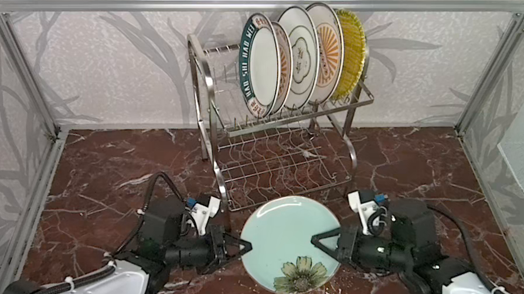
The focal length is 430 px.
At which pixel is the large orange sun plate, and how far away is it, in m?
(327, 28), 0.845 m
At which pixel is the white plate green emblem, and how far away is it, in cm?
(300, 26), 84.2 cm
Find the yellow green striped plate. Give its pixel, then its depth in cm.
(352, 37), 85.0 cm
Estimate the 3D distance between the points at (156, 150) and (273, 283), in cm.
55.7
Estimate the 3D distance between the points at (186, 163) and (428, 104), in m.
0.711
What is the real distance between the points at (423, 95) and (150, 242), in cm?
89.2
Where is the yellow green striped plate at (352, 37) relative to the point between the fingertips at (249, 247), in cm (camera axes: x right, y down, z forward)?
20.2, -41.2, 0.6
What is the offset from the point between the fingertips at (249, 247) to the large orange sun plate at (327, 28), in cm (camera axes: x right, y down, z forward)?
15.2, -42.9, 0.1
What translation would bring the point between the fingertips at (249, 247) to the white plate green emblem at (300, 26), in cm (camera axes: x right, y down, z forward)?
9.9, -43.2, -0.2
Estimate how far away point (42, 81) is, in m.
1.151
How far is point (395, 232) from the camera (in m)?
0.688
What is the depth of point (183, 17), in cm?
102.6
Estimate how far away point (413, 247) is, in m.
0.664
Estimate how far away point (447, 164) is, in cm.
116.3
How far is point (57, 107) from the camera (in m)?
1.226
